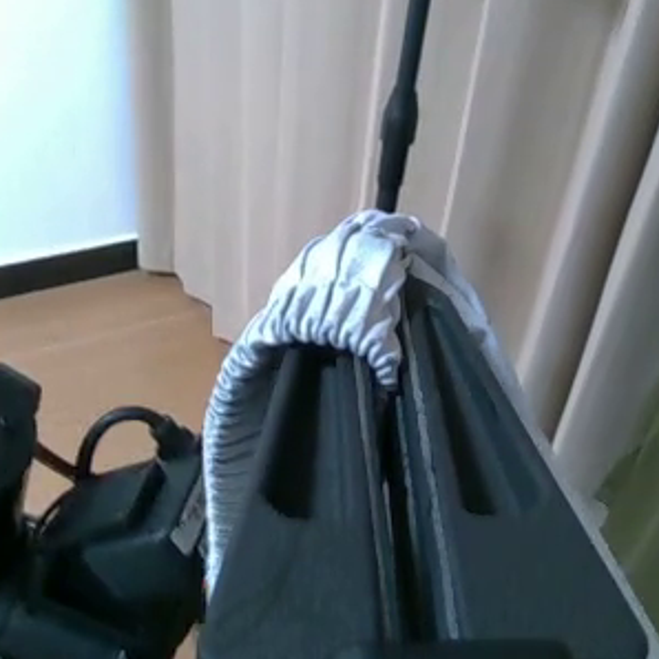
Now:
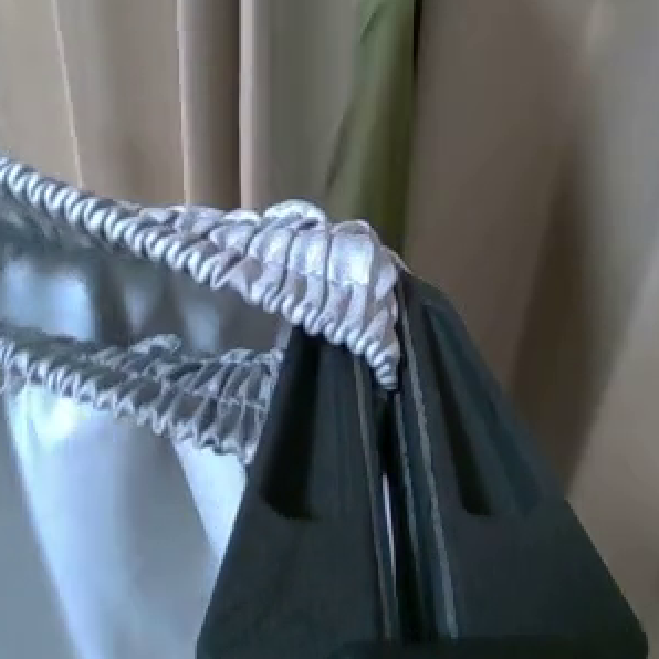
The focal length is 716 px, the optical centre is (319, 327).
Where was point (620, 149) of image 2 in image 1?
out of view
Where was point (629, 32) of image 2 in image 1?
out of view
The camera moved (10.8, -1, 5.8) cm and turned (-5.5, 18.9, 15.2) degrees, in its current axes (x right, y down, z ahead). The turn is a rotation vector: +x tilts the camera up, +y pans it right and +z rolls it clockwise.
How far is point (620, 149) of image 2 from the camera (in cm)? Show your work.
In image 1: out of view, so can't triangulate
Estimated depth ~ 46.4 cm
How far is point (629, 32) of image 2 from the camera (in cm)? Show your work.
In image 1: out of view, so can't triangulate
Estimated depth ~ 42.3 cm
